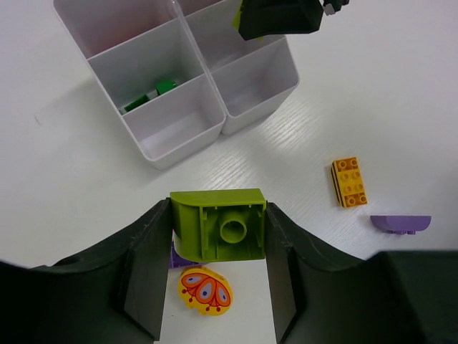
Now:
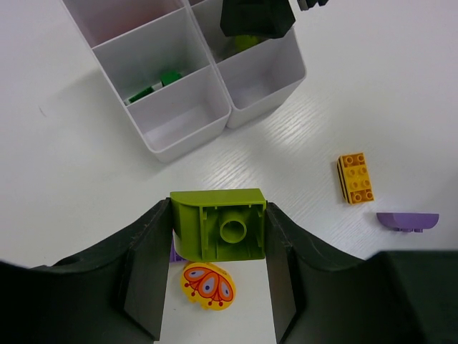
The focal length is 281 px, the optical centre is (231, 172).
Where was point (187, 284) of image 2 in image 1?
[184, 290]
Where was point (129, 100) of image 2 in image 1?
[125, 109]
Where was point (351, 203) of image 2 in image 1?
[345, 206]
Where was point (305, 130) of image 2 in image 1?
[299, 135]
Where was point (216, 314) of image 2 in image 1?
[214, 320]
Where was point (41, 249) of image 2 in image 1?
[38, 258]
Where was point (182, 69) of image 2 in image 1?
[176, 78]
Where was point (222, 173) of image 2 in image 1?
[217, 179]
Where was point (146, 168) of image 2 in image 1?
[142, 176]
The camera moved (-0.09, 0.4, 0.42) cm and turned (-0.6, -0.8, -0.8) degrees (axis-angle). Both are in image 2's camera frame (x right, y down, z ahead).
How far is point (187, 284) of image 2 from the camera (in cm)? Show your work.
In image 1: (184, 290)
Lens distortion: small
Without the rotation = (184, 290) rotated by (0.6, 0.8, 0.8) degrees = (187, 286)
Shift in y = 286 - 284 = 2 px, too small to triangulate
Depth ≈ 30.1 cm
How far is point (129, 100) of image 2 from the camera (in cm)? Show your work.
In image 1: (125, 109)
Lens distortion: small
Without the rotation = (125, 109) rotated by (0.6, 0.8, 0.8) degrees = (130, 105)
Shift in y = 105 - 100 = 5 px, too small to triangulate
Depth ≈ 32.8 cm
